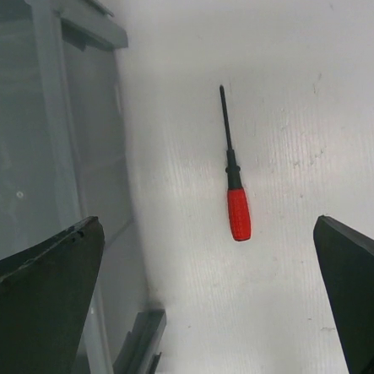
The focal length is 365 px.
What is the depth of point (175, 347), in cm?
43.5
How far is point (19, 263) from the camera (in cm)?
9.2
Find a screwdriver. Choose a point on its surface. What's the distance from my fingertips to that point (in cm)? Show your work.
Where the fingertips would meet: at (209, 215), depth ≈ 14.9 cm
Screwdriver: at (231, 164), depth ≈ 39.0 cm
Ahead = object depth - fingertip depth = 39.0 - 14.9 = 24.1 cm
Right of the fingertips ≈ 2.2 cm
Down from the fingertips ≈ -2.5 cm
Straight-line distance = √(ahead² + right² + down²) = √(24.1² + 2.2² + (-2.5)²) = 24.3 cm
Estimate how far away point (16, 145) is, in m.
0.405
